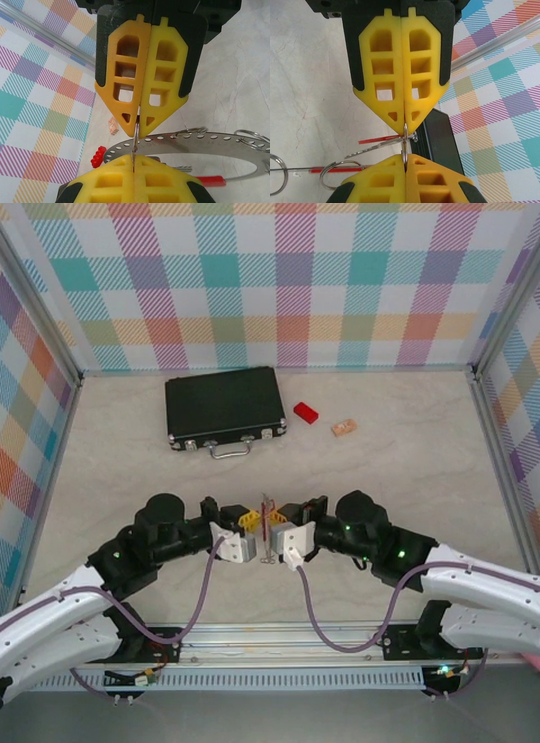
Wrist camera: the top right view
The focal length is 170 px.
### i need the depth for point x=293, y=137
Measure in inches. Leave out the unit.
10.0

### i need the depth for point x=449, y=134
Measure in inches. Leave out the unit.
22.6

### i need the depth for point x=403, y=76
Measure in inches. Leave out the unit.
3.3

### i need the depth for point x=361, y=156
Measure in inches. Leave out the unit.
13.4

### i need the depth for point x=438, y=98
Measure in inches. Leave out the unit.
3.5

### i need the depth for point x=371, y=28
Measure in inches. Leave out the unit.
2.9

